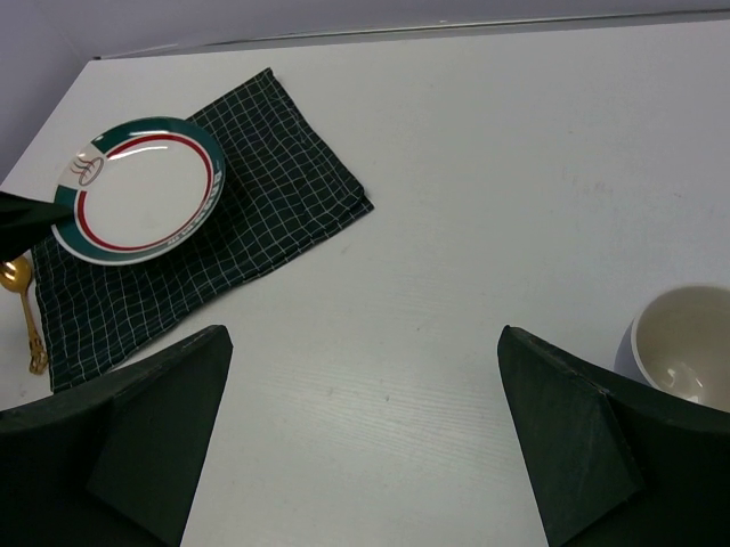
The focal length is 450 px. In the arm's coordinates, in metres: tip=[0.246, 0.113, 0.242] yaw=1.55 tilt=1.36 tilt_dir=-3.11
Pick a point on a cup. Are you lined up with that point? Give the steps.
Cup: pixel (684, 343)
Going straight down, the gripper lands at: (443, 440)
Error right in the image ≈ 0.176 m
Error up in the image ≈ 0.052 m
Image right, in the arm's axes = (cos(yaw), sin(yaw)) = (cos(1.55), sin(1.55)) = (0.021, 1.000)
Image up, in the arm's axes = (-sin(yaw), cos(yaw)) = (-1.000, 0.021)
Move = error right · image right + error up · image up = 0.176 · (0.021, 1.000) + 0.052 · (-1.000, 0.021) = (-0.048, 0.177) m
Target = tip + move = (0.246, 0.113) + (-0.048, 0.177) = (0.198, 0.290) m
Length of the move = √((-0.048)² + 0.177²) = 0.183 m
Lined up (within 0.02 m)? 0.183 ≥ 0.02, so no
